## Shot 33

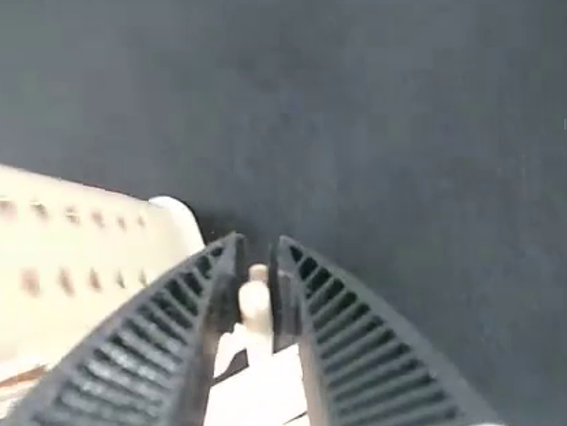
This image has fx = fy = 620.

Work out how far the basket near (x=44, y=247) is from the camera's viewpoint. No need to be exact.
Its depth is about 20 centimetres.
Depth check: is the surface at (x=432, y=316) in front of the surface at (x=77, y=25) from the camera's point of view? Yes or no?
Yes
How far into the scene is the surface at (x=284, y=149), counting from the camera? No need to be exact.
30 centimetres from the camera.
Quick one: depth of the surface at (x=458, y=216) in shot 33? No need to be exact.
About 27 centimetres from the camera.
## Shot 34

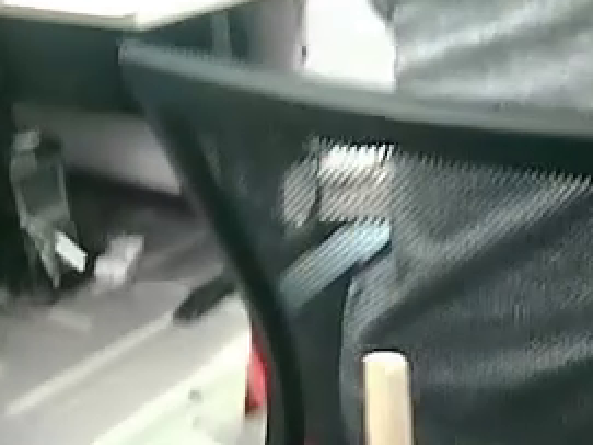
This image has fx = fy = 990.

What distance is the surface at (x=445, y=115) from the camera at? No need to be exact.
Roughly 48 centimetres.
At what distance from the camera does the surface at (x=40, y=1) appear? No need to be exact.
Close to 178 centimetres.
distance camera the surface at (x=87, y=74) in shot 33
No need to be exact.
34 centimetres, roughly.
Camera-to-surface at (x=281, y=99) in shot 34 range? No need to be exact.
Depth: 52 centimetres.
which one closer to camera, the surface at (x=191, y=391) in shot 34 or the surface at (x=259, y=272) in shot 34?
That's the surface at (x=259, y=272) in shot 34.
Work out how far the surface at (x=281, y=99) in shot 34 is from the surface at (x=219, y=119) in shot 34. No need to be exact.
Just about 5 centimetres.
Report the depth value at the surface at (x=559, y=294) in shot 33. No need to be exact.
I'd say 25 centimetres.
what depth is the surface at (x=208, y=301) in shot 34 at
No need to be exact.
I'd say 212 centimetres.
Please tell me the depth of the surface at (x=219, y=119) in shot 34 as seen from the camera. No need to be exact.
About 55 centimetres from the camera.
